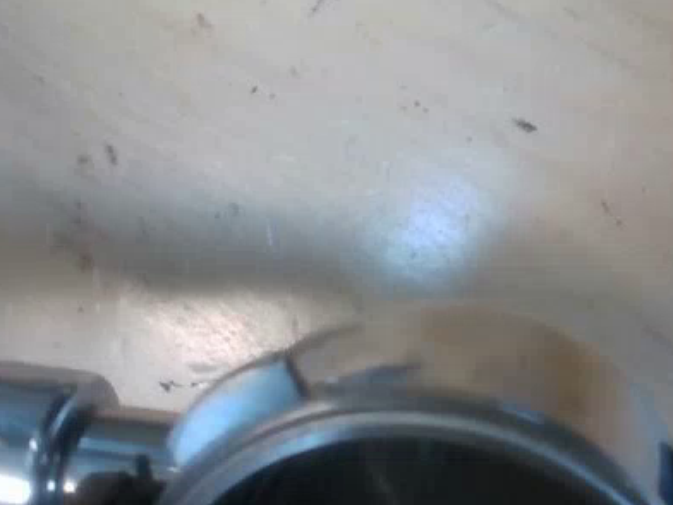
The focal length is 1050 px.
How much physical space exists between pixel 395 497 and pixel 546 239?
12.5 centimetres

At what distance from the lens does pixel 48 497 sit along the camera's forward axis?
127mm

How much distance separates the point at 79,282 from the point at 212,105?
0.177ft

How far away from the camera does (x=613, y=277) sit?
0.763ft

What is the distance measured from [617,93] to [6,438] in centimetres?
15.4

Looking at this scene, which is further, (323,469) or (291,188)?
(291,188)

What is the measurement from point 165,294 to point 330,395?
0.16 meters

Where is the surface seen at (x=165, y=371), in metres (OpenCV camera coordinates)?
(-0.041, 0.029, 0.256)

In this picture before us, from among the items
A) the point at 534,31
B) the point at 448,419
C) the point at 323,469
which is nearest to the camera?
the point at 448,419

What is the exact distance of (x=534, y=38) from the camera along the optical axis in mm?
233

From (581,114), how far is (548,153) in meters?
0.01

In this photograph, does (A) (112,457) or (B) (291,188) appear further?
(B) (291,188)

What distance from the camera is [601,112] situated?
0.757 ft

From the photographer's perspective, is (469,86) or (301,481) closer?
(301,481)

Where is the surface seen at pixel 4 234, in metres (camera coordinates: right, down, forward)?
(-0.080, -0.004, 0.262)

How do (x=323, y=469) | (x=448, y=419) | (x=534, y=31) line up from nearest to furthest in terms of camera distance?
(x=448, y=419), (x=323, y=469), (x=534, y=31)

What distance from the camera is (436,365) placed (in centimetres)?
10.7

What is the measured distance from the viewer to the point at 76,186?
0.26m

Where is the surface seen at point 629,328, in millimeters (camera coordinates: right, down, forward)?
(66, 17, 232)

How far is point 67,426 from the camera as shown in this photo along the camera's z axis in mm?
130

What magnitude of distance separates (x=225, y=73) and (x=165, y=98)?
1.6 centimetres

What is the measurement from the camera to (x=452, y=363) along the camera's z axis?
109 millimetres

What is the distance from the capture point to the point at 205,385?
0.833 feet
